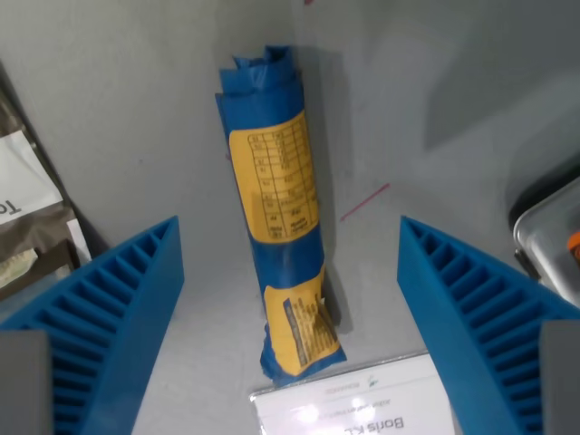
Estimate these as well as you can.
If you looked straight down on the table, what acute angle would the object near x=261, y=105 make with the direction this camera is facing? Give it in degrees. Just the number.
10
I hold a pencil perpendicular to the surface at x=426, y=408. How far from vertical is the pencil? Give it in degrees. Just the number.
2
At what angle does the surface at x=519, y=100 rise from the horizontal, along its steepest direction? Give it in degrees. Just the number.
0
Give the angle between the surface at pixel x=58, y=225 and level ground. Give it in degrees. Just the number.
14
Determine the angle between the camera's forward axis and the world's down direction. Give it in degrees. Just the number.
22
